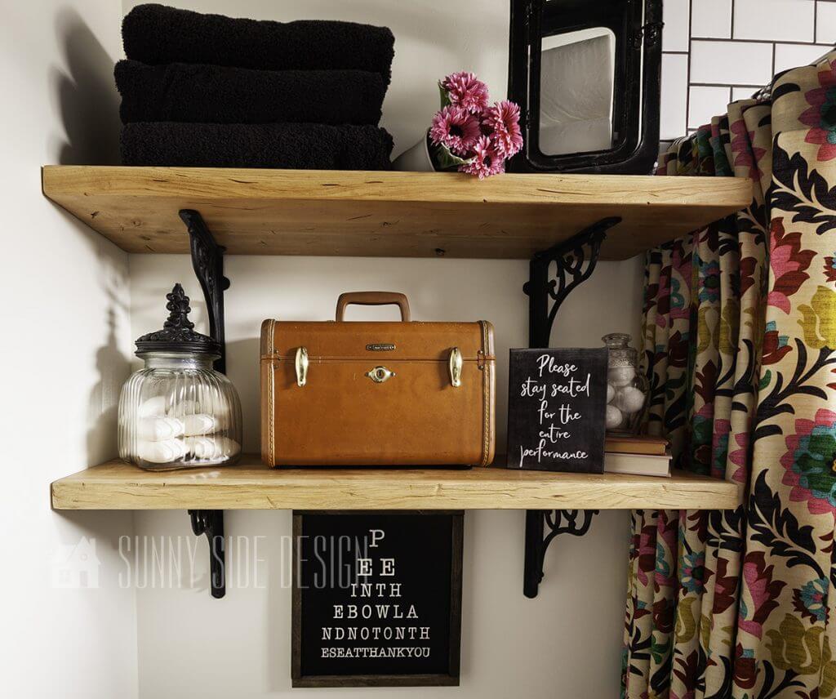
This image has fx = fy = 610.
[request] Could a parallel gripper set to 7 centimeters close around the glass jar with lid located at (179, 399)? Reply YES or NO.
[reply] NO
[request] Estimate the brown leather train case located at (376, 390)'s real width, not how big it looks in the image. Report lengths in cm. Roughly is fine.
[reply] around 32 centimeters
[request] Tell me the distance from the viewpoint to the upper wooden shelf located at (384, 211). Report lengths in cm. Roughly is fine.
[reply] around 84 centimeters
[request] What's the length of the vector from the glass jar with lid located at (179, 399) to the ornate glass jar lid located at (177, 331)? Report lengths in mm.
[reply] around 98 millimeters
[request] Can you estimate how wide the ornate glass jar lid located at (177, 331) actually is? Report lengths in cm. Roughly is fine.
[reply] around 11 centimeters
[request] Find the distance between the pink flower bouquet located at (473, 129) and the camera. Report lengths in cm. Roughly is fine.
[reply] around 79 centimeters
